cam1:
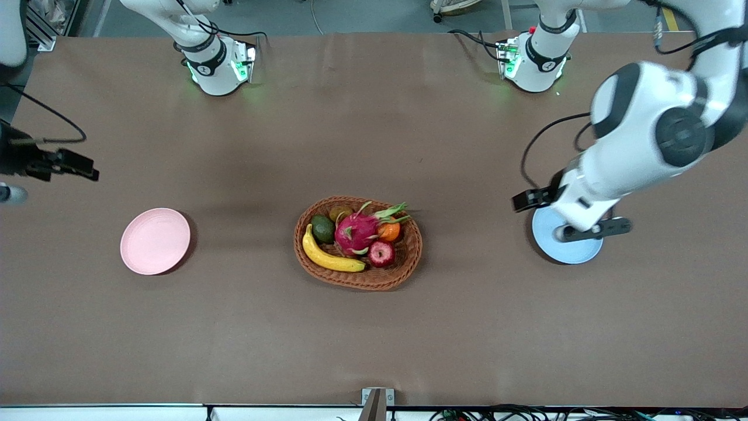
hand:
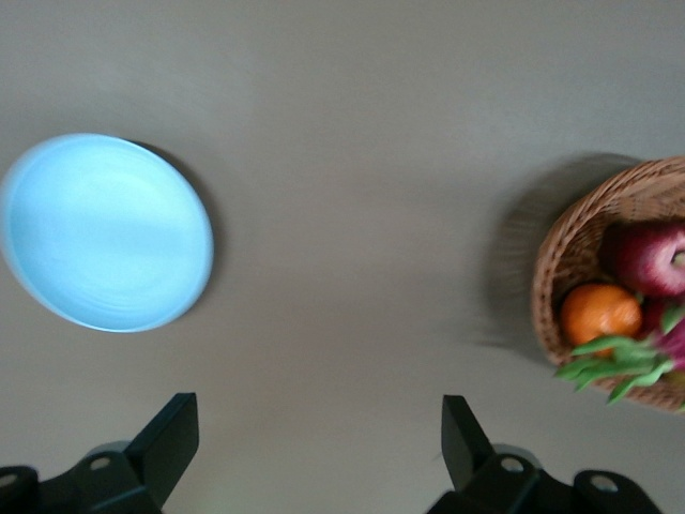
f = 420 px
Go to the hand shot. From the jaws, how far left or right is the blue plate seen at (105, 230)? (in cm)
23.5 centimeters to the left
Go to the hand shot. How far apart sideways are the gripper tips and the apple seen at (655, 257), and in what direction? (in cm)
28.3 centimeters to the right
